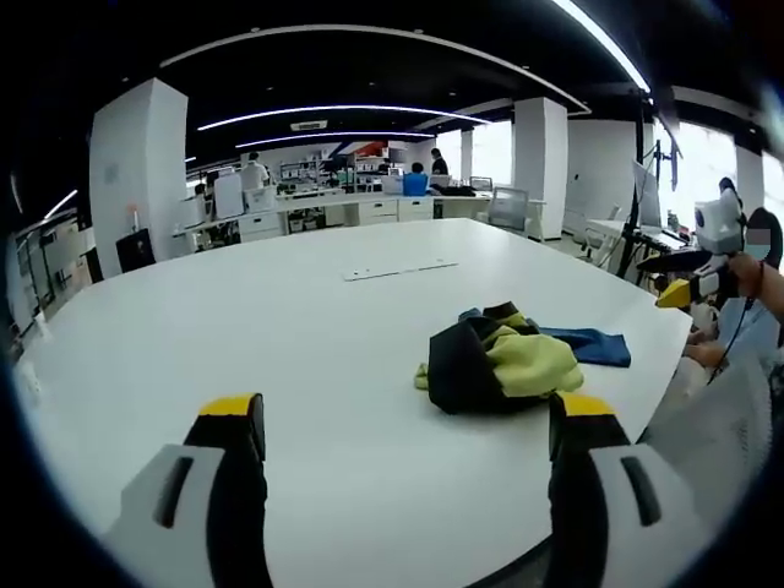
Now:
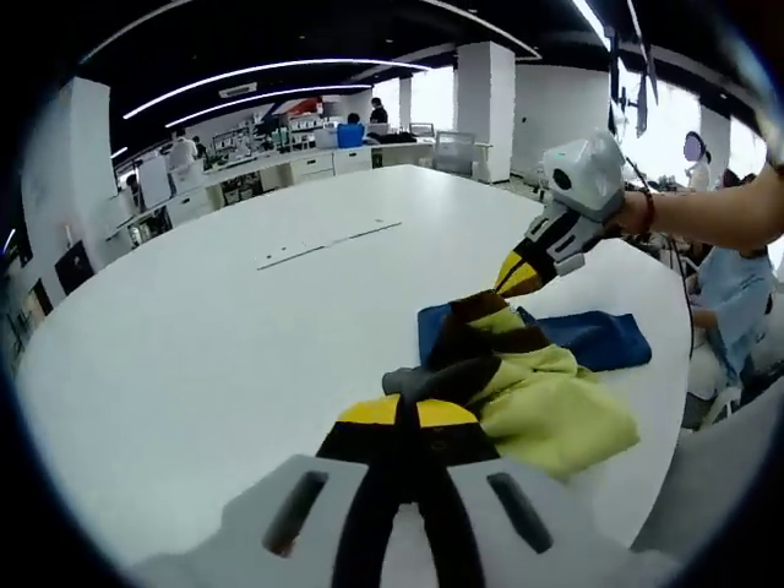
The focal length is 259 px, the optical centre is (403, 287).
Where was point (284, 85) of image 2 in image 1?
[353, 126]
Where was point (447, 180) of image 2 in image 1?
[500, 235]
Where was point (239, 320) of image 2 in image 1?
[335, 308]
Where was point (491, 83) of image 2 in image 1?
[545, 139]
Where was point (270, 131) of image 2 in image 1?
[335, 169]
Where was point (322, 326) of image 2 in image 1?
[398, 318]
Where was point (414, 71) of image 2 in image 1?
[475, 124]
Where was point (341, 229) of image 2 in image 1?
[410, 263]
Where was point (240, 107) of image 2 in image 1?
[309, 141]
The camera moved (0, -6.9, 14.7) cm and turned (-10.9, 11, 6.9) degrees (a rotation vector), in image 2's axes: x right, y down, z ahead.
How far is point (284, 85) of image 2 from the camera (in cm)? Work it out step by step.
Same point in image 1: (353, 126)
Lens distortion: too large to triangulate
Estimated depth: about 438.7 cm
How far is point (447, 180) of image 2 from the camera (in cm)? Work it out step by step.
Same point in image 1: (500, 235)
Lens distortion: small
Corrected for the turn = (500, 235) rotated by (10.9, -11, -6.9) degrees = (441, 176)
Parallax in x = 441 - 447 = -6 px, too small to triangulate
Estimated depth: about 83.8 cm
